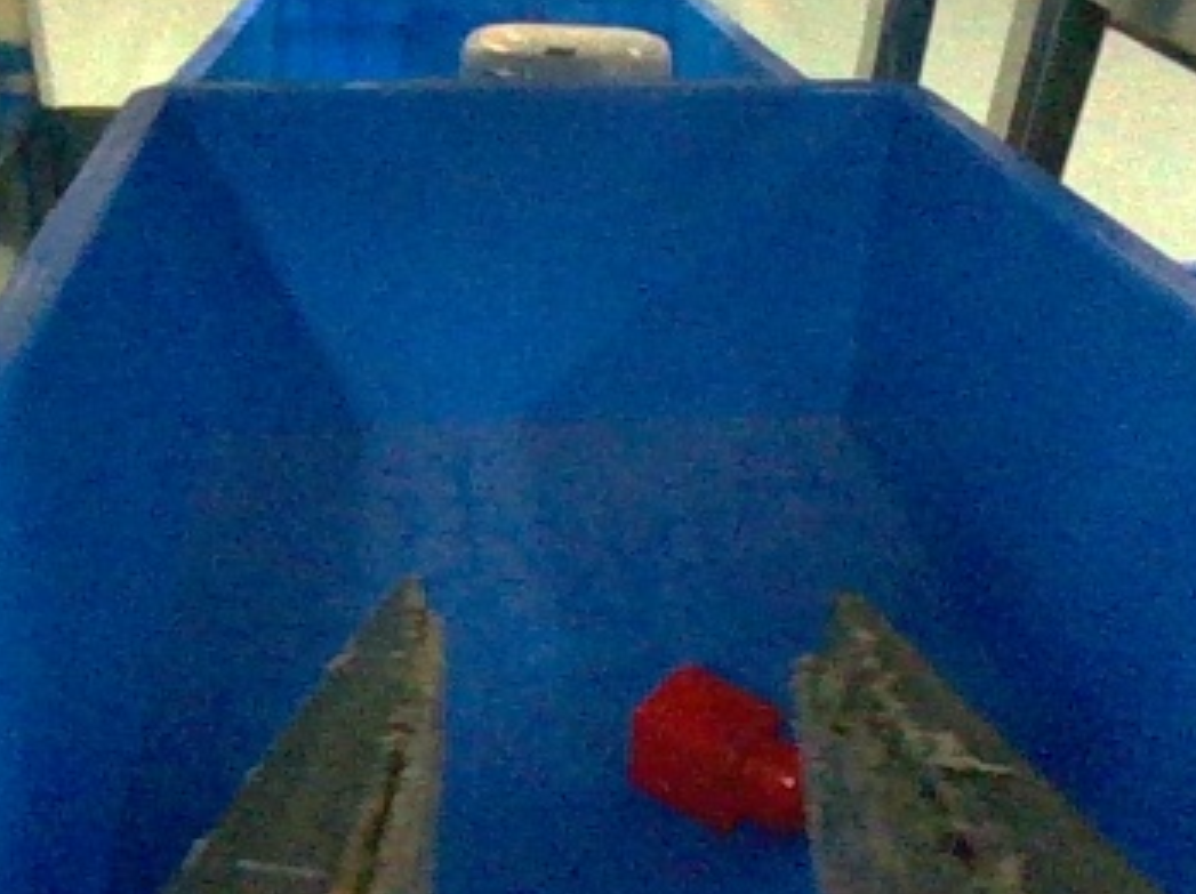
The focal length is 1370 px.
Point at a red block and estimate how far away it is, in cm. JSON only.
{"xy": [717, 751], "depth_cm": 42.4}
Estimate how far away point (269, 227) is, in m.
0.630
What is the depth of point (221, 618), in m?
0.537
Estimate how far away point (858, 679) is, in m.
0.092
